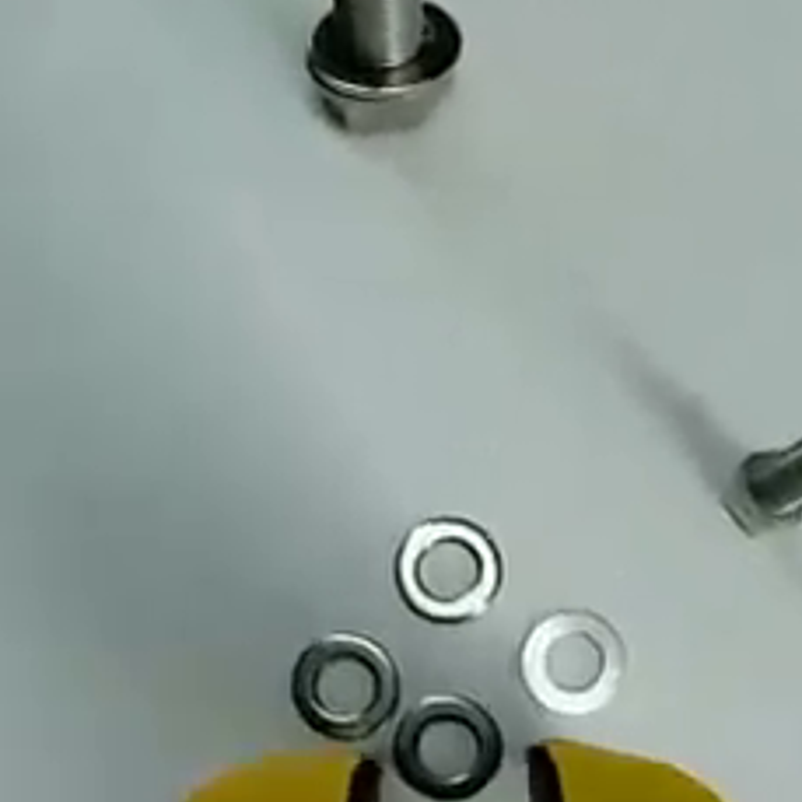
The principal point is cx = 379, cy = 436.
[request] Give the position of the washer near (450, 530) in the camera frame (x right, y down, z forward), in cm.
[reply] (0.5, 2.0, 13.6)
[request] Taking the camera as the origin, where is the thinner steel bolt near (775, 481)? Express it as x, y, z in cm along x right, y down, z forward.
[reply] (6.4, 1.1, 12.5)
